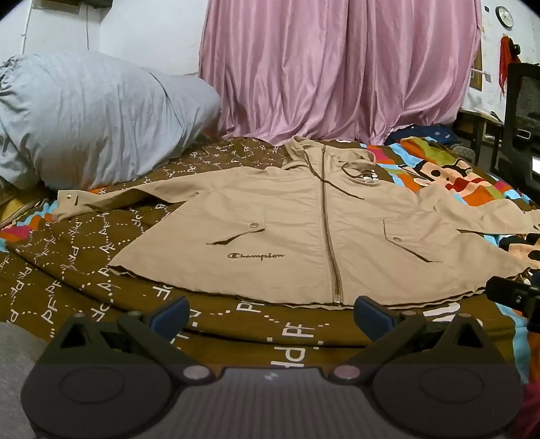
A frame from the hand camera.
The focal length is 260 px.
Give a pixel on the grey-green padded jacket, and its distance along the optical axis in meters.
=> not visible
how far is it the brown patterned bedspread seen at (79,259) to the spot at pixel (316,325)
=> 0.37 m
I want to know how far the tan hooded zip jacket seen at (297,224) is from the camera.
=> 0.45 m
